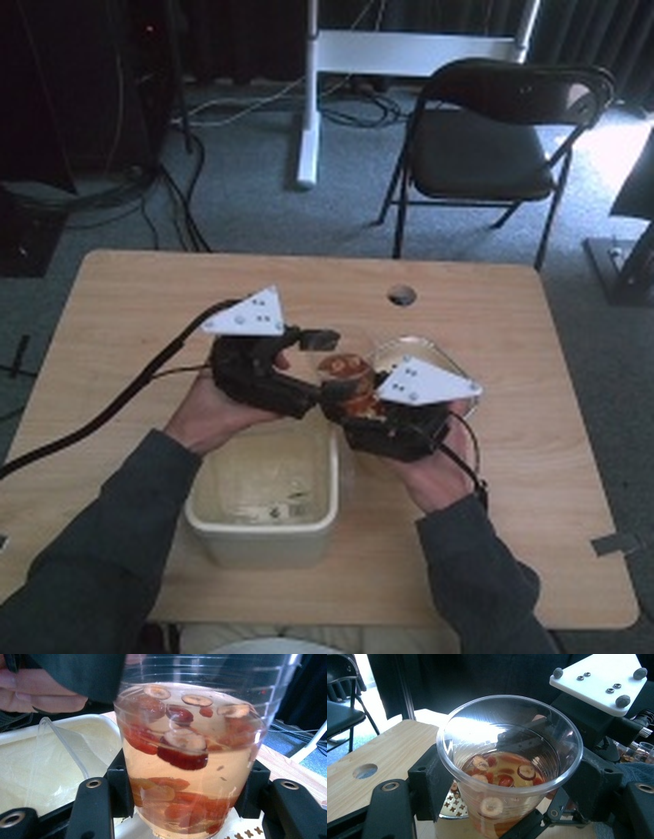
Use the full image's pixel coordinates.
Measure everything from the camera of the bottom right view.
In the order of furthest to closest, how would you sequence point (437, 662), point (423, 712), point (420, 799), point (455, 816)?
point (423, 712), point (437, 662), point (455, 816), point (420, 799)

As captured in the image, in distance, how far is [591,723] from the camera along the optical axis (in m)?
0.13

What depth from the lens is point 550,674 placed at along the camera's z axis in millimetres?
1093

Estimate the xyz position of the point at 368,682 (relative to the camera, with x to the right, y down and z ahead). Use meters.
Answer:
(-1.605, -0.848, 2.178)

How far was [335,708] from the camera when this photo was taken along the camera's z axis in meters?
0.91

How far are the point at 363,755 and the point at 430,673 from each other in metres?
1.12

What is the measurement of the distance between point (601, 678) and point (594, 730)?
4.3 cm

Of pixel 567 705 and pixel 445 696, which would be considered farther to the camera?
pixel 445 696

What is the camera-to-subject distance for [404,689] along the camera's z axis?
51.17 inches

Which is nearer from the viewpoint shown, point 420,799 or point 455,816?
point 420,799

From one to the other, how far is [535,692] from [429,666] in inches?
33.50

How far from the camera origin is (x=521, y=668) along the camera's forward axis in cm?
113.3

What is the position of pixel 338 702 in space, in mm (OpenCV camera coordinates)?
(-1634, -478, 1783)

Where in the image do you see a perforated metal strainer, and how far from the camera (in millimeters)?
[456,804], 225 millimeters

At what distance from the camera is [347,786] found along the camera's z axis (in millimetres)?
352

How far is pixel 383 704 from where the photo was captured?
1275 millimetres

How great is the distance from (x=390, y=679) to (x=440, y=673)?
368 mm

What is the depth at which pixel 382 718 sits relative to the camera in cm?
164.6
